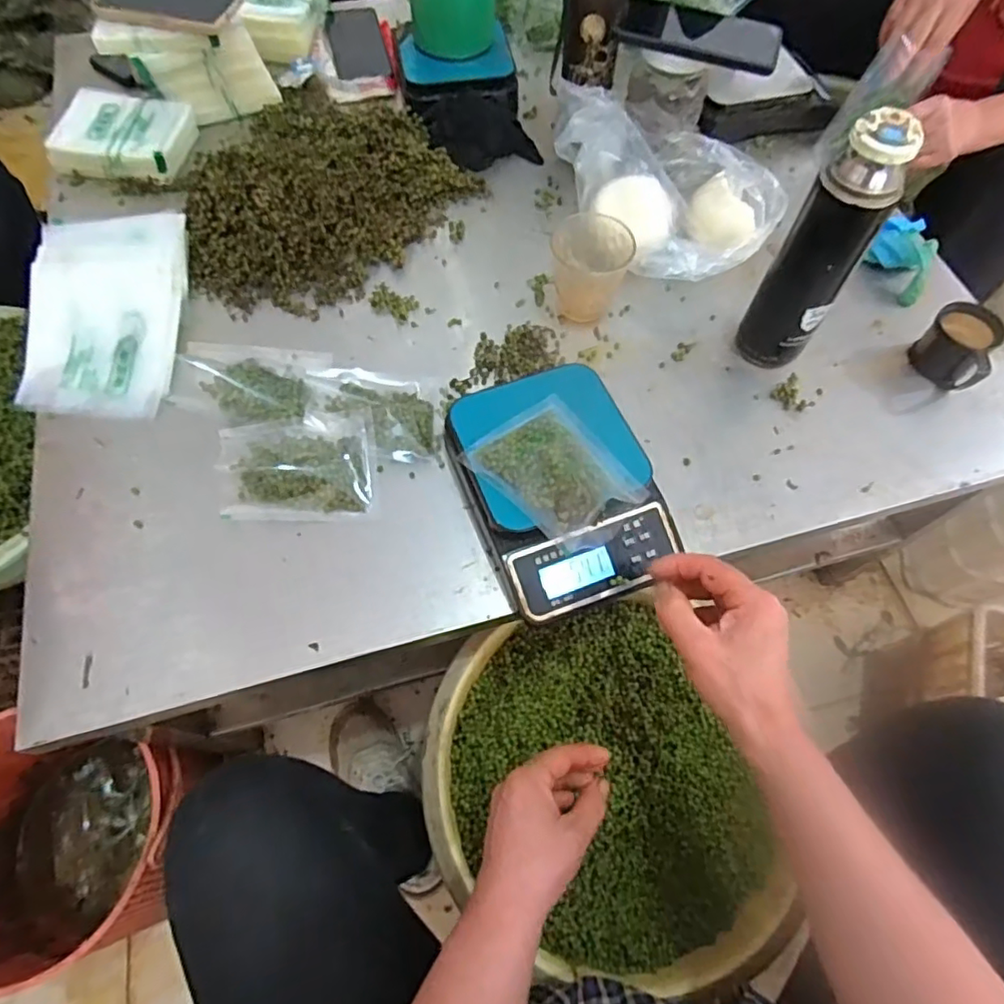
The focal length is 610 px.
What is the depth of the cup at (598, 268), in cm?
64.7
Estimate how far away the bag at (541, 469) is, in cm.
49.8
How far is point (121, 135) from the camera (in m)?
0.734
